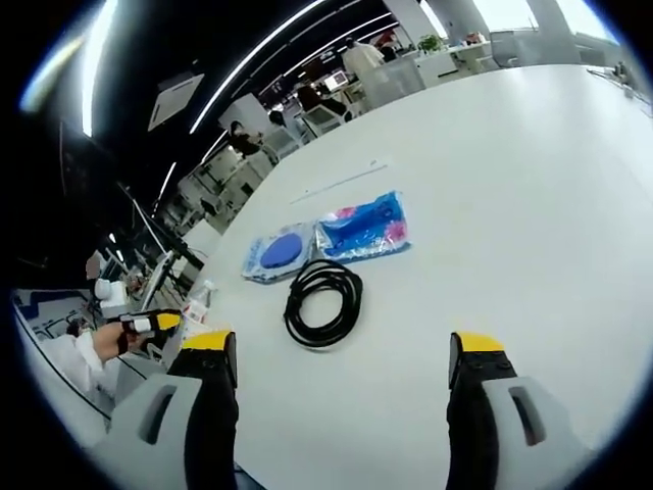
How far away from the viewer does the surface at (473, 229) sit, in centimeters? About 20.9 cm from the camera.
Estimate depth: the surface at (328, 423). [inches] 6.0 in from the camera.
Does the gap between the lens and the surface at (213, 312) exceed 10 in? yep
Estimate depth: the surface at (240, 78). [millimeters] It's 3615 mm away.
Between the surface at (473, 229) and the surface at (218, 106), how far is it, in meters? Best guess: 5.945 m.
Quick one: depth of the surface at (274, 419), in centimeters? Maybe 17.8 cm.
